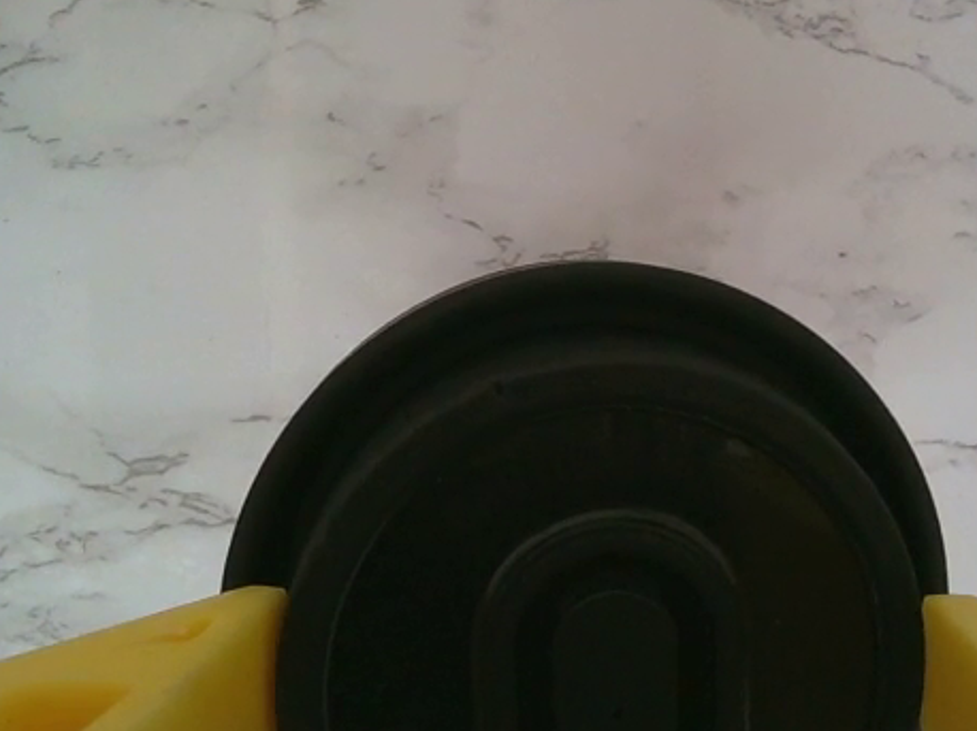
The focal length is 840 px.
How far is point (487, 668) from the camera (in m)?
0.08
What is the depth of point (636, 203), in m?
0.21
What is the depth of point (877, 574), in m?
0.09
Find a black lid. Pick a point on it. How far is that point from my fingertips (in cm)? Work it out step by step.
Where the fingertips would meet: at (603, 630), depth ≈ 9.3 cm
Black lid: at (596, 529), depth ≈ 8.3 cm
Ahead = object depth − fingertip depth = 8.3 − 9.3 = -1.0 cm
Right of the fingertips ≈ -0.1 cm
Down from the fingertips ≈ -1.4 cm
Distance = √(ahead² + right² + down²) = √((-1.0)² + (-0.1)² + (-1.4)²) = 1.7 cm
